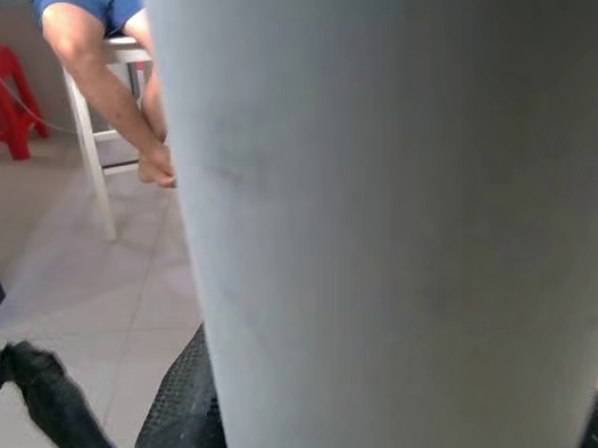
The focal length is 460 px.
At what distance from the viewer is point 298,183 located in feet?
0.151

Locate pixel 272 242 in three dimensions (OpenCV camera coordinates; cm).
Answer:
(-0.3, 0.2, 5.0)

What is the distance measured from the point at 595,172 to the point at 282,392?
1.68 inches

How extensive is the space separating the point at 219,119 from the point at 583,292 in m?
0.043

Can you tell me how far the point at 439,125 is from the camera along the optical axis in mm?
40

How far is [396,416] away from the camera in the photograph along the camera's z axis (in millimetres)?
55

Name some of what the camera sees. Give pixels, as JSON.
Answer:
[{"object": "person", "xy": [100, 26]}]

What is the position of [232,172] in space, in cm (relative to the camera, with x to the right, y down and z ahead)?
(-0.7, -0.5, 4.9)

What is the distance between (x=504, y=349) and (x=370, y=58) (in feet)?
0.114

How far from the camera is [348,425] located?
2.25 inches

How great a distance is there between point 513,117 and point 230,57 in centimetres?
2.6

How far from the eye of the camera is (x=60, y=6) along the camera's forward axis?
112.2 centimetres

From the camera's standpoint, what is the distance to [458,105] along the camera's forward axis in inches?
1.56

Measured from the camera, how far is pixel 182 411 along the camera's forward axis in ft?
0.208

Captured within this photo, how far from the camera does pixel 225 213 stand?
0.169 feet
